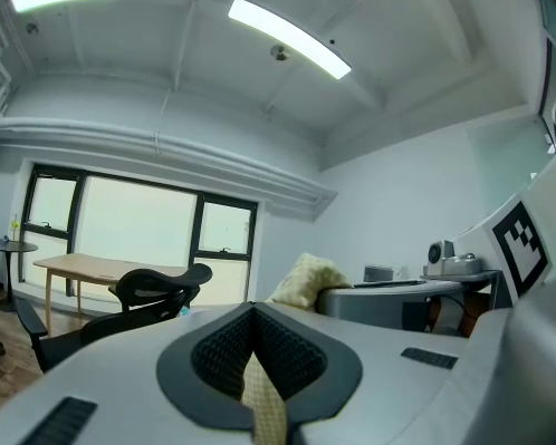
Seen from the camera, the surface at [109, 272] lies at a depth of 3 feet.
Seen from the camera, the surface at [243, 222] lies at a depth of 9 feet.
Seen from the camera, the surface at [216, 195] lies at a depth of 8 feet.
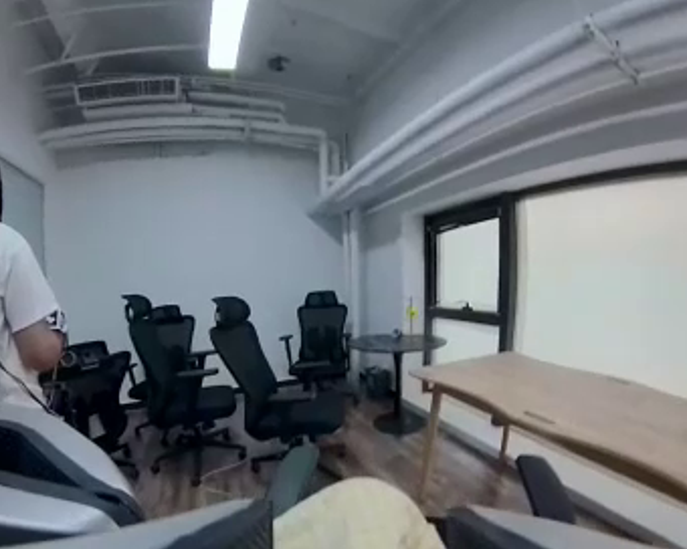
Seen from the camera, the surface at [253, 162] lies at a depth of 12 feet.
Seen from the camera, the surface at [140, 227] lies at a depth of 10 feet.
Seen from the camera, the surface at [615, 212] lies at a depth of 5 feet.
